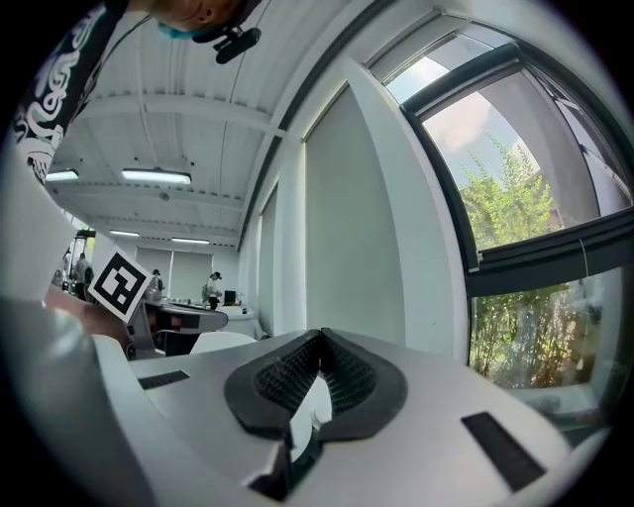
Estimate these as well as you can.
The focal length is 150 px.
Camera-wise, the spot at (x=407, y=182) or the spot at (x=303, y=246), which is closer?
the spot at (x=407, y=182)

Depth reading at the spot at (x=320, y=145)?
roughly 105.5 cm

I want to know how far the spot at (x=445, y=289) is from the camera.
roughly 20.9 cm

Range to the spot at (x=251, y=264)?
roughly 279.3 cm

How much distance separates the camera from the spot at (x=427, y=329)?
roughly 22.5 cm

